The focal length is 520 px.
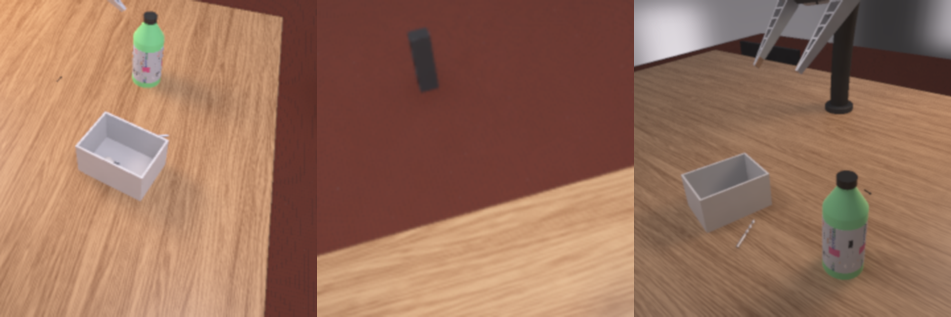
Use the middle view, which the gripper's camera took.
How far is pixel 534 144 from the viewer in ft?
6.06

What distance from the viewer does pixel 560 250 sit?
50.2cm

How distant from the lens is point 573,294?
0.47 metres

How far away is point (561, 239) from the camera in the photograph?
51.1 centimetres

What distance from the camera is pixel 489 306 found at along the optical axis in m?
0.47
